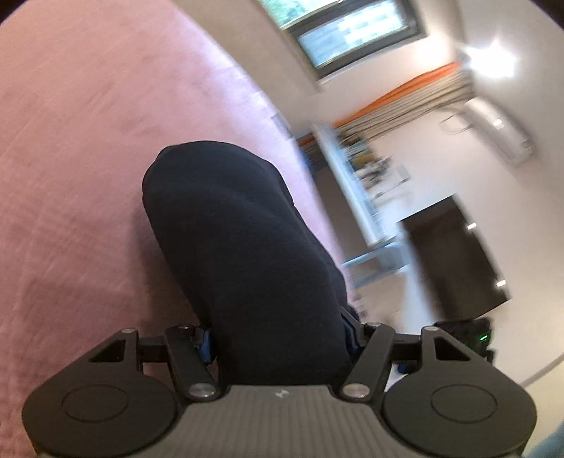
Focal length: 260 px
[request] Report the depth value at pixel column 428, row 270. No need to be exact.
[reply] 184 cm
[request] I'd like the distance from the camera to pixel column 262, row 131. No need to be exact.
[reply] 87 cm
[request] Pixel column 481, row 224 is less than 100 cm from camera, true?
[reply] no
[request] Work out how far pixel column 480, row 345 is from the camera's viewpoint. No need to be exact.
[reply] 28 cm
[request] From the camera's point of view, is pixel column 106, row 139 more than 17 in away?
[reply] no
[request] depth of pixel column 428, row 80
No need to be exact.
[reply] 193 cm
